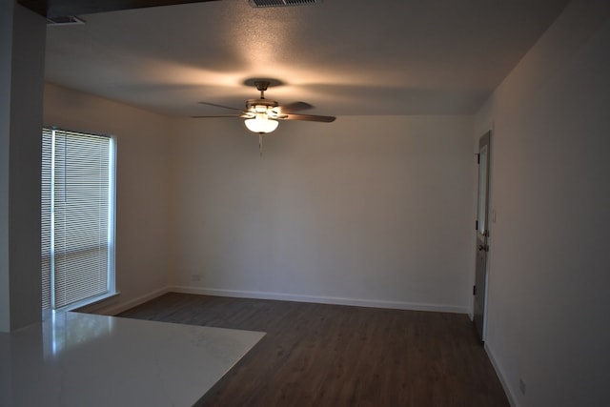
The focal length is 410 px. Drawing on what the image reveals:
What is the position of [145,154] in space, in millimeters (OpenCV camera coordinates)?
(-2092, -637, 5320)

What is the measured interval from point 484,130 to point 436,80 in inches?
45.7

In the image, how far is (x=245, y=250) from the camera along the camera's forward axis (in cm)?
576

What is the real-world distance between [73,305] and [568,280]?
4.44 meters

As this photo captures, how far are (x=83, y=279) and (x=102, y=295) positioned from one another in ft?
1.12

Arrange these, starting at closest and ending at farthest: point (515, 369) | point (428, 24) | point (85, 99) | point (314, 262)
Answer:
point (428, 24) → point (515, 369) → point (85, 99) → point (314, 262)

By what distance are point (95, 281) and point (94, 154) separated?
144cm

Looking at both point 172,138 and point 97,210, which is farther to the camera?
point 172,138

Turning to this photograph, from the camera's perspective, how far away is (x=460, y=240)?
5.13 m

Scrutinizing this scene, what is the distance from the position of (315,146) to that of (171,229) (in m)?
2.45

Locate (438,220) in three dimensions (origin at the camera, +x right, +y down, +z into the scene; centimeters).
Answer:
(171, 22, 518)

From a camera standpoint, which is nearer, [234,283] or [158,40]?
[158,40]

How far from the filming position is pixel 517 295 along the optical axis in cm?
282

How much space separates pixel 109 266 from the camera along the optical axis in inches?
189

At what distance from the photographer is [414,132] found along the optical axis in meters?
5.20

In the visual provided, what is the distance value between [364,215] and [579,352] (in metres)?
3.70

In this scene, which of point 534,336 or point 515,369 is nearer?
point 534,336

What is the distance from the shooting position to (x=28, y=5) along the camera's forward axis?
172 centimetres

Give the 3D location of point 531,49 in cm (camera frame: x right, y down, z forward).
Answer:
(144, -99, 259)

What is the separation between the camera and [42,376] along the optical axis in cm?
132

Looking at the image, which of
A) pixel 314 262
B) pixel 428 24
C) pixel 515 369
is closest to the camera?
pixel 428 24

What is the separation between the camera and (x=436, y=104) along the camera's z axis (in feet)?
14.6

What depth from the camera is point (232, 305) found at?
5.40 meters
